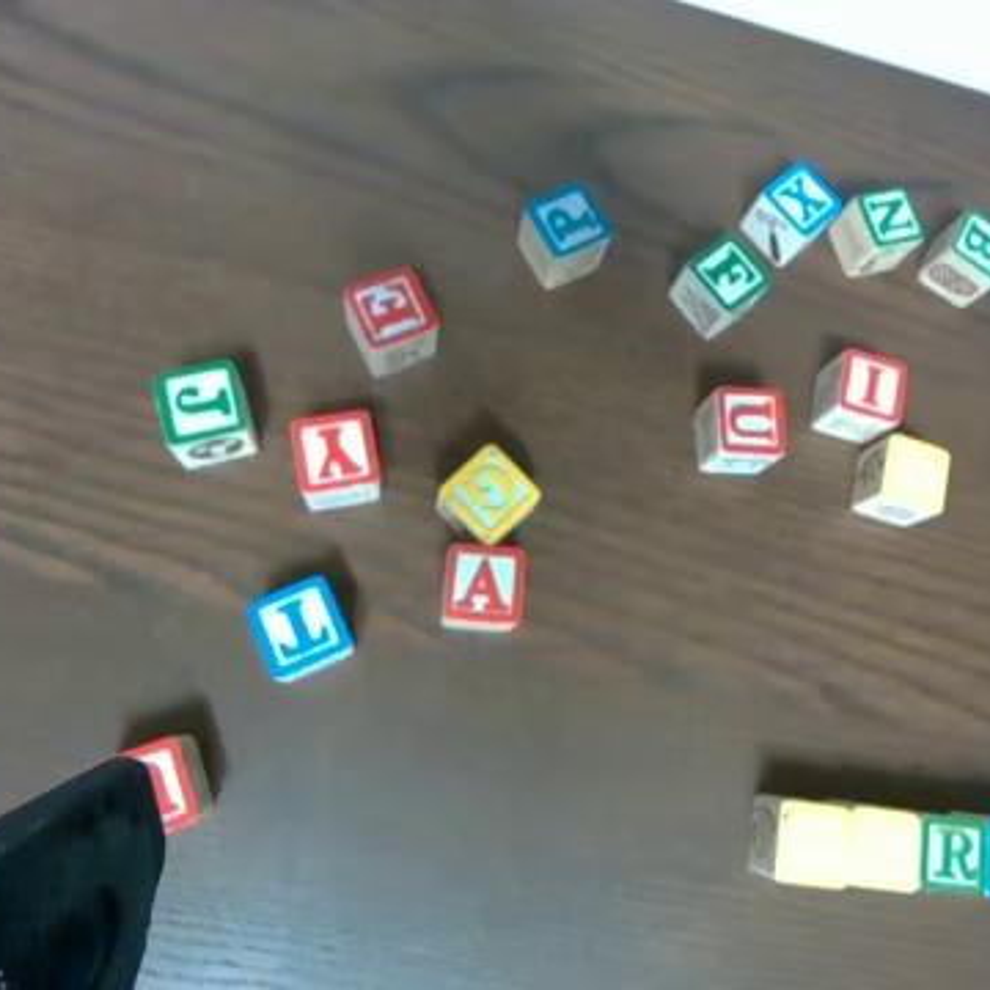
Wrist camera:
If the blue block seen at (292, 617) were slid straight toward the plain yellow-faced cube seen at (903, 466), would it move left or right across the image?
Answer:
right
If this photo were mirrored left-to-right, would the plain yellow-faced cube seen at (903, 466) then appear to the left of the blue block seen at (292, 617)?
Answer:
yes
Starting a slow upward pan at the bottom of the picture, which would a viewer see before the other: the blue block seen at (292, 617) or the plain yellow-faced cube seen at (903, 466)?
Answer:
the blue block
